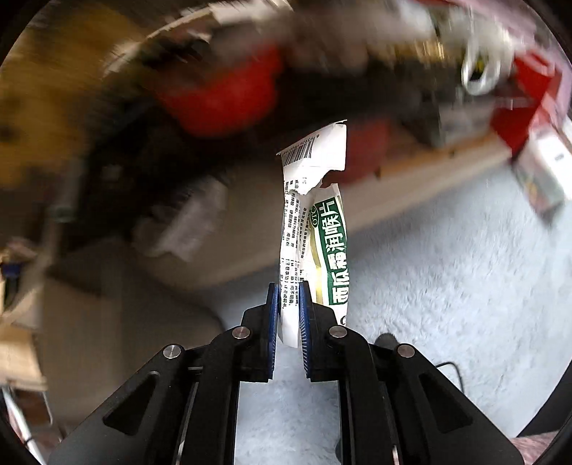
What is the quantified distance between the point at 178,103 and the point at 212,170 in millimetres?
67

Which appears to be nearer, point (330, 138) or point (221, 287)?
point (330, 138)

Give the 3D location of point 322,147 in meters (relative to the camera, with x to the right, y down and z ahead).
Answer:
(0.019, -0.043, 0.107)

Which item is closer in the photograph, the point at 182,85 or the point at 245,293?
the point at 182,85

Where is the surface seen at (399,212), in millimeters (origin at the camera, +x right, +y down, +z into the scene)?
(195, -34, 348)

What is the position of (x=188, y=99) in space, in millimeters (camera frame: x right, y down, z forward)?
(-60, -82, 110)

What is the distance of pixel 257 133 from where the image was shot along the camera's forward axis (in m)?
0.176

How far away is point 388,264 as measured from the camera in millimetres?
321

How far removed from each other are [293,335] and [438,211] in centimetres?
37.1

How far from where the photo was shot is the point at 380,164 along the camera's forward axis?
27.9 centimetres

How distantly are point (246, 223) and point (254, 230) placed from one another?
0.018 m

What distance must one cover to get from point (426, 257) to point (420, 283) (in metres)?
0.046

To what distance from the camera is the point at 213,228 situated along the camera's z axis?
0.856 feet

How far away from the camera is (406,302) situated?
0.292 metres

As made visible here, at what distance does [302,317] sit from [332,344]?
2.5 centimetres

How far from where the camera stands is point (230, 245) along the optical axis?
11.71 inches

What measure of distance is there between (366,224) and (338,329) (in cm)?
29.3

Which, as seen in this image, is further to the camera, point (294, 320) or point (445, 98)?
point (445, 98)

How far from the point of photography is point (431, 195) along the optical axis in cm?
34.0

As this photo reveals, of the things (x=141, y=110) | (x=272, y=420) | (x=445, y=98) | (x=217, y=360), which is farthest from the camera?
(x=272, y=420)

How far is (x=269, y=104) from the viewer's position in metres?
0.172

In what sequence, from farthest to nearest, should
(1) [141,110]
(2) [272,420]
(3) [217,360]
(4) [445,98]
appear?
(2) [272,420]
(4) [445,98]
(1) [141,110]
(3) [217,360]

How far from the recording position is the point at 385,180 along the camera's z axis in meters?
0.309
